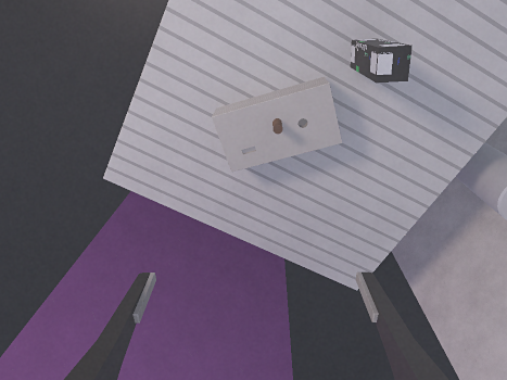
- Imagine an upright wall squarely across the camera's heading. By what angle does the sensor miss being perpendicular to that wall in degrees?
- ~29 degrees
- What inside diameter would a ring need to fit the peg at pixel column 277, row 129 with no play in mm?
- ~13 millimeters
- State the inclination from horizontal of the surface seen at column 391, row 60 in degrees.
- ~0 degrees
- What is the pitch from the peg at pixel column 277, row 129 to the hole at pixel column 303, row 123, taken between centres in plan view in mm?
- ~37 millimeters
